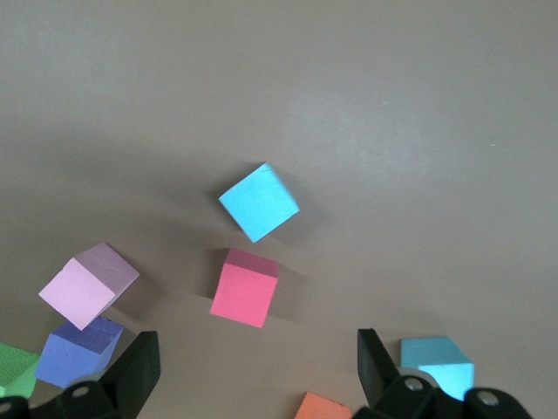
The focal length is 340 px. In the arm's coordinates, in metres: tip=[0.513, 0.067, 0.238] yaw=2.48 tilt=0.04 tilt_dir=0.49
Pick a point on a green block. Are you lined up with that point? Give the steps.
Green block: pixel (18, 362)
Going straight down, the gripper lands at: (273, 229)
Offset right in the picture ~ -0.324 m
Offset up in the picture ~ -0.166 m
Picture right, in the arm's axes = (cos(yaw), sin(yaw)) = (cos(2.48), sin(2.48)) = (-0.789, 0.614)
Picture up, in the arm's axes = (-sin(yaw), cos(yaw)) = (-0.614, -0.789)
Move = offset right * picture right + offset up * picture up = -0.324 * (-0.789, 0.614) + (-0.166) * (-0.614, -0.789) = (0.358, -0.068) m
New position = tip + move = (0.513, 0.067) + (0.358, -0.068) = (0.871, -0.001) m
Distance to move = sqrt(0.358**2 + (-0.068)**2) = 0.364 m
Lined up (within 0.02 m)? 0.364 >= 0.02, so no
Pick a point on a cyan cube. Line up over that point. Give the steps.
Cyan cube: pixel (260, 204)
Going straight down, the gripper lands at: (273, 229)
Offset right in the picture ~ -0.011 m
Offset up in the picture ~ 0.040 m
Picture right, in the arm's axes = (cos(yaw), sin(yaw)) = (cos(2.48), sin(2.48)) = (-0.789, 0.614)
Picture up, in the arm's axes = (-sin(yaw), cos(yaw)) = (-0.614, -0.789)
Move = offset right * picture right + offset up * picture up = -0.011 * (-0.789, 0.614) + 0.040 * (-0.614, -0.789) = (-0.016, -0.038) m
New position = tip + move = (0.513, 0.067) + (-0.016, -0.038) = (0.497, 0.029) m
Distance to move = sqrt((-0.016)**2 + (-0.038)**2) = 0.041 m
Lined up already (within 0.02 m)? 0.041 >= 0.02, so no
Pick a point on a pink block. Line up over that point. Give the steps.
Pink block: pixel (248, 275)
Going straight down, the gripper lands at: (273, 229)
Offset right in the picture ~ -0.025 m
Offset up in the picture ~ -0.037 m
Picture right, in the arm's axes = (cos(yaw), sin(yaw)) = (cos(2.48), sin(2.48)) = (-0.789, 0.614)
Picture up, in the arm's axes = (-sin(yaw), cos(yaw)) = (-0.614, -0.789)
Move = offset right * picture right + offset up * picture up = -0.025 * (-0.789, 0.614) + (-0.037) * (-0.614, -0.789) = (0.042, 0.014) m
New position = tip + move = (0.513, 0.067) + (0.042, 0.014) = (0.555, 0.081) m
Distance to move = sqrt(0.042**2 + 0.014**2) = 0.044 m
Lined up already (within 0.02 m)? 0.044 >= 0.02, so no
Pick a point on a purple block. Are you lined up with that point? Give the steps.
Purple block: pixel (74, 353)
Going straight down, the gripper lands at: (273, 229)
Offset right in the picture ~ -0.219 m
Offset up in the picture ~ -0.125 m
Picture right, in the arm's axes = (cos(yaw), sin(yaw)) = (cos(2.48), sin(2.48)) = (-0.789, 0.614)
Picture up, in the arm's axes = (-sin(yaw), cos(yaw)) = (-0.614, -0.789)
Move = offset right * picture right + offset up * picture up = -0.219 * (-0.789, 0.614) + (-0.125) * (-0.614, -0.789) = (0.250, -0.036) m
New position = tip + move = (0.513, 0.067) + (0.250, -0.036) = (0.763, 0.031) m
Distance to move = sqrt(0.250**2 + (-0.036)**2) = 0.253 m
Lined up (within 0.02 m)? 0.253 >= 0.02, so no
